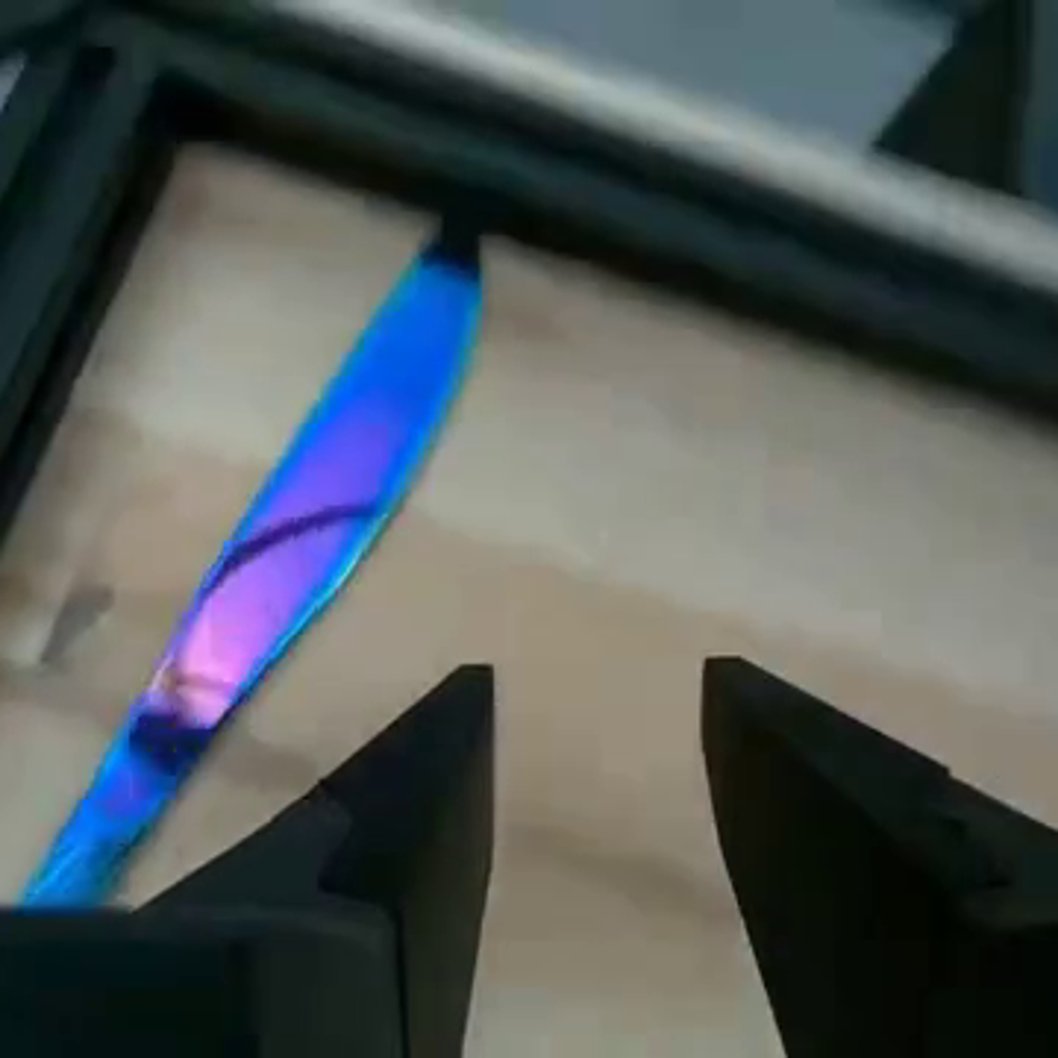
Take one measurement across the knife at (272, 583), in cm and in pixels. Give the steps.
Actual size ≈ 1.9 cm
Opposite edges: (222, 552), (319, 613)
Size in pixels = sqrt((319 - 222)^2 + (613 - 552)^2) = 115 px
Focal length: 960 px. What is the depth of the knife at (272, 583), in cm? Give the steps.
Depth = focal length * actual size / size in pixels = 960 * 1.9 / 115 = 15.9 cm
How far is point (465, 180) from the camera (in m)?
0.161
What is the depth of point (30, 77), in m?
0.155
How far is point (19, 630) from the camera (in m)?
0.153
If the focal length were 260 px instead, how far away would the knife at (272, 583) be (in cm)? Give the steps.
Depth = focal length * actual size / size in pixels = 260 * 1.9 / 115 = 4.3 cm
